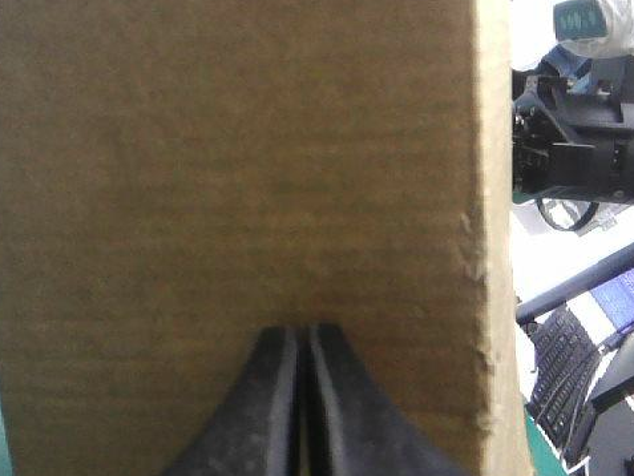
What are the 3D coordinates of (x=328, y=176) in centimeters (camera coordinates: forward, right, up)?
(11.3, 0.2, 1.1)

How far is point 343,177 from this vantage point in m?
0.11

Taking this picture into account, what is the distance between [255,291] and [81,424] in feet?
0.17

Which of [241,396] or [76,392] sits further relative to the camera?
[76,392]

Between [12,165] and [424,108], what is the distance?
79 mm

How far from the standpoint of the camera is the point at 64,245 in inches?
5.04

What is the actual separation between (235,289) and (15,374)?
0.06 m

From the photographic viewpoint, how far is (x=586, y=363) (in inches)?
42.36

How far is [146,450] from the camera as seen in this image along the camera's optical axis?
13.8 cm

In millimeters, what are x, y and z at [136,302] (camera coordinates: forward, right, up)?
(128, -35, -13)

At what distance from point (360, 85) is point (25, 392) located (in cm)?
9.6

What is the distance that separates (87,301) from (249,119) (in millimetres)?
51

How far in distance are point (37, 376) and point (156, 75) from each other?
0.07 m

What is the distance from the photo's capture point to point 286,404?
92 millimetres

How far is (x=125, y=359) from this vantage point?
0.435 ft

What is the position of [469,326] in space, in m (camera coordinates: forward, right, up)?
(0.117, 0.027, -0.015)

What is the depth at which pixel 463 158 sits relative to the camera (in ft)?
0.36

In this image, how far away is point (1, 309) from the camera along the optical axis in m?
0.14

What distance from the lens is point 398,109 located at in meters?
0.11
